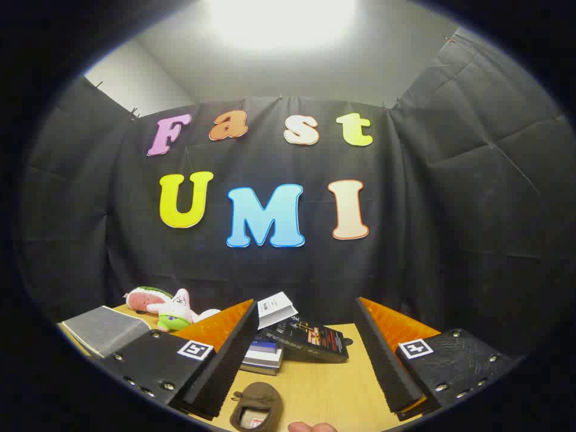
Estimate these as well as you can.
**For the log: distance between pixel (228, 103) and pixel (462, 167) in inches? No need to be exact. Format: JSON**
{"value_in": 53}

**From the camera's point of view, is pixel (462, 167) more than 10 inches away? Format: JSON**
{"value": true}

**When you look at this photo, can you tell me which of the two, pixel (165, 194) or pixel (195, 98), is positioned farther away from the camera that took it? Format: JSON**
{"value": "pixel (195, 98)"}

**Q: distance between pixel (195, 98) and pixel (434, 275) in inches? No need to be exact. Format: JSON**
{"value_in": 82}

